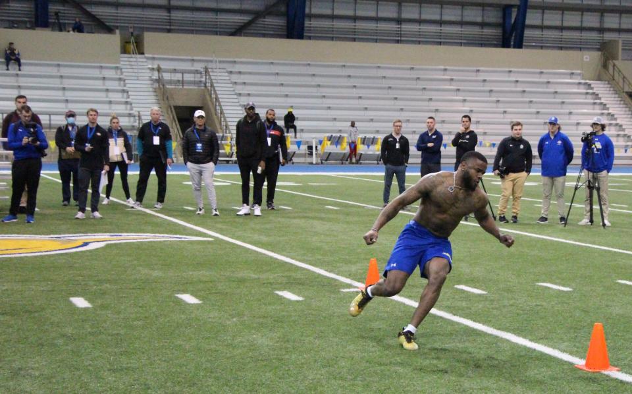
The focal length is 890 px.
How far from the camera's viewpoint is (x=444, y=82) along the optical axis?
46.3 m

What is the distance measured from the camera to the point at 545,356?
20.4 ft

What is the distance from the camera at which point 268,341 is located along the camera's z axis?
655 centimetres

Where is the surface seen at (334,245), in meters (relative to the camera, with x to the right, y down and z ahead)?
(0.26, 0.67, 12.22)

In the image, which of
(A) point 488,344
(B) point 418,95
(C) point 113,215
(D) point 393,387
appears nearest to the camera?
(D) point 393,387

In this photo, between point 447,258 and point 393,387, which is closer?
point 393,387

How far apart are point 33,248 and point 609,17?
4748 centimetres

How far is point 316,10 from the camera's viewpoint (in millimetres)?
48000

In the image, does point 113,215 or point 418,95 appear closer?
point 113,215

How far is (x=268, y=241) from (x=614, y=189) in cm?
1537

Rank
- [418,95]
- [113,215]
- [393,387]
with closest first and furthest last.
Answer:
[393,387]
[113,215]
[418,95]

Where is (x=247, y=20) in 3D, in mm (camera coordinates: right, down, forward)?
(-3597, -9241, 46375)

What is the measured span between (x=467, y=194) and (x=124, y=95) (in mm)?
34381

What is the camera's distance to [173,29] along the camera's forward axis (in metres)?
45.3

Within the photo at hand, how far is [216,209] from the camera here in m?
16.1

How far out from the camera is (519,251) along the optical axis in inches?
464

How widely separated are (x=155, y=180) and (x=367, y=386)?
831 inches

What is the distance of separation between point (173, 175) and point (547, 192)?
50.8 feet

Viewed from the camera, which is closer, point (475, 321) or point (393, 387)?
point (393, 387)

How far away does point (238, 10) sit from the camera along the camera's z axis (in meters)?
46.2

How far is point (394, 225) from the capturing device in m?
14.8

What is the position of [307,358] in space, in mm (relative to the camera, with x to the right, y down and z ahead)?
(-56, 1107, 6074)

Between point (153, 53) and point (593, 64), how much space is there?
2482 cm
